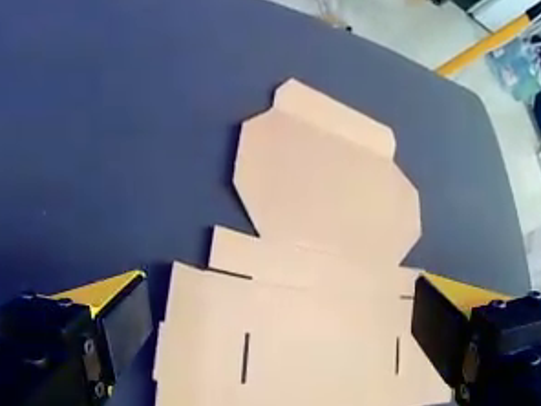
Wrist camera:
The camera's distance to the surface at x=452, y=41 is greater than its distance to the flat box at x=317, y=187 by 2.339 m.
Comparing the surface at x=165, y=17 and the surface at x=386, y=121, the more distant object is the surface at x=386, y=121.
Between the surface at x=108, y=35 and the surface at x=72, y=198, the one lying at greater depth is the surface at x=108, y=35.
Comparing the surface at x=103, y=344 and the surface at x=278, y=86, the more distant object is the surface at x=278, y=86.
